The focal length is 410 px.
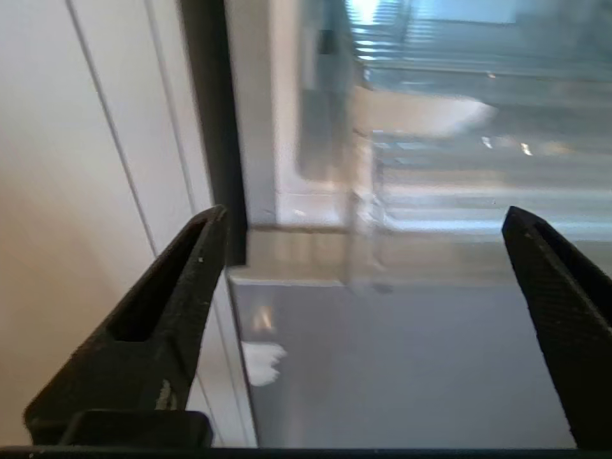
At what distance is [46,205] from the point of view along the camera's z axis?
0.414 metres

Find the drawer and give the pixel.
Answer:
[497,166]

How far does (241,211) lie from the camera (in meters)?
0.429

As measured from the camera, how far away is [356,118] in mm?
342

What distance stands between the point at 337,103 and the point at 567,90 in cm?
19.2

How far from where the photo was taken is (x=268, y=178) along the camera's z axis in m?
0.371

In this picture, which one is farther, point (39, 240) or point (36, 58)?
point (39, 240)

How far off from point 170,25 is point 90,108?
100 mm

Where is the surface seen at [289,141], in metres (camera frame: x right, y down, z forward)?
(-0.014, -0.074, 0.349)

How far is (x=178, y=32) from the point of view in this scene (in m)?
0.307

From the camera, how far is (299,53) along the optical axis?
0.990 feet

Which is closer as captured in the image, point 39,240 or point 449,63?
point 449,63

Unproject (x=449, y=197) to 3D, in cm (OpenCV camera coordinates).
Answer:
(13.7, -3.1, 38.9)

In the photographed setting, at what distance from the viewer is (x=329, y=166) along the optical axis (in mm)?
369

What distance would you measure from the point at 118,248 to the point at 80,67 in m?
0.201

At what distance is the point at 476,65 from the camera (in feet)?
1.029

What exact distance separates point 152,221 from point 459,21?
1.098 feet
